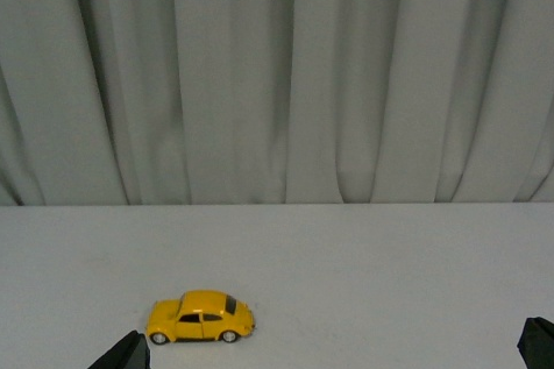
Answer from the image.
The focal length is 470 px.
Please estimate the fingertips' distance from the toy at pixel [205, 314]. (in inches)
13.6 inches.
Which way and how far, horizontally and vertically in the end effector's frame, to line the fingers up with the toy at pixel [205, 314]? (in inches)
Left: 3.0 inches and down: 8.5 inches.
